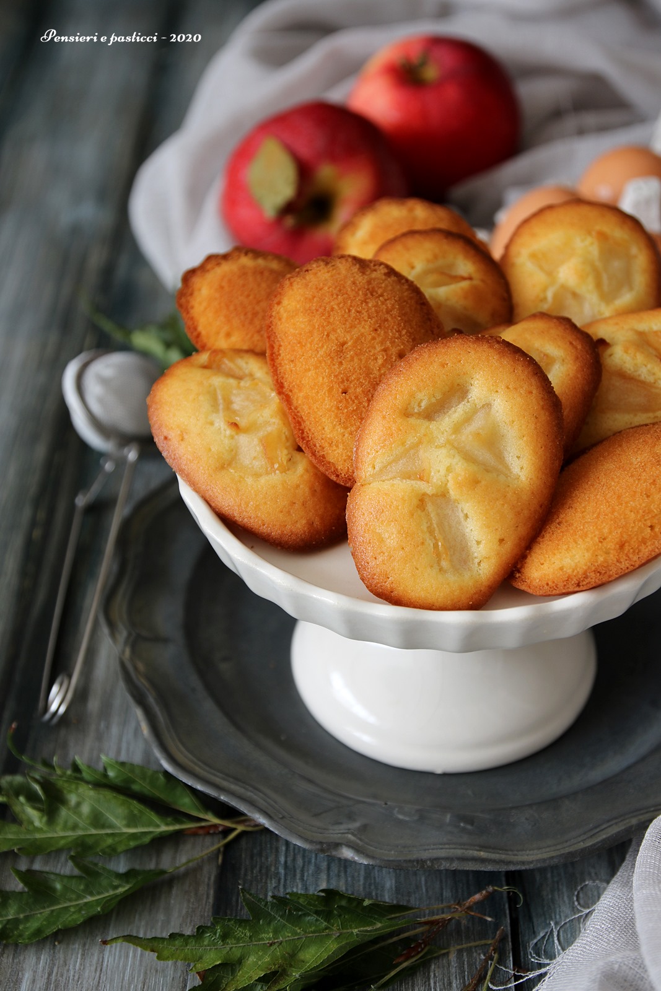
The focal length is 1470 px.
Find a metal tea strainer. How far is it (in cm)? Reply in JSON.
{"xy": [119, 442], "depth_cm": 53.0}
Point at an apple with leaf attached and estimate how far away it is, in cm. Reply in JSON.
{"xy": [306, 179], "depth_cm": 58.0}
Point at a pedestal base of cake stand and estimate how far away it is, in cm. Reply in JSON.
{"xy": [443, 698], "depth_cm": 42.4}
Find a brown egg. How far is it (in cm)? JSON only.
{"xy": [525, 212], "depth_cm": 52.9}
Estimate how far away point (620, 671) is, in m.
0.449
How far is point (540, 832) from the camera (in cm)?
40.2
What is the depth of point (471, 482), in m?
0.362
